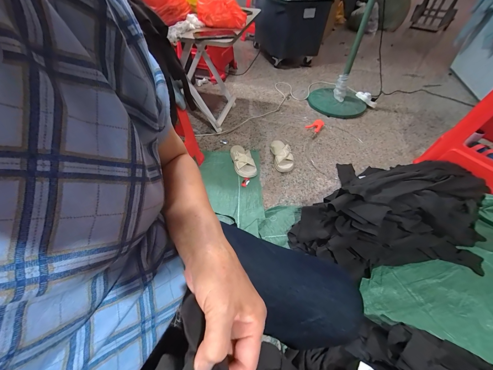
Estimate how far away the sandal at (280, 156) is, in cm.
118.6
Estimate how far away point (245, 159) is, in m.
1.108
